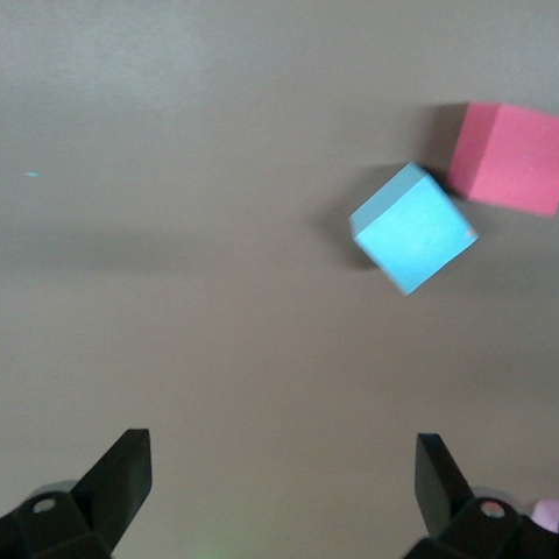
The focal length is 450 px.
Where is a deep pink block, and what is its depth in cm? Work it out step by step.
Location: (516, 154)
Edge pixels: (506, 206), (528, 110)
Span in pixels = √((528 - 506)² + (206 - 110)²) = 98 px
Physical span ≈ 5.9 cm
Depth = focal length · physical span / span in pixels = 450 · 5.9 / 98 = 27.1 cm
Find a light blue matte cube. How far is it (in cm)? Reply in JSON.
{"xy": [410, 230], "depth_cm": 30.4}
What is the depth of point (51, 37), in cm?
31.4
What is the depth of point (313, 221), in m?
0.363
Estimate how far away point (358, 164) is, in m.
0.345
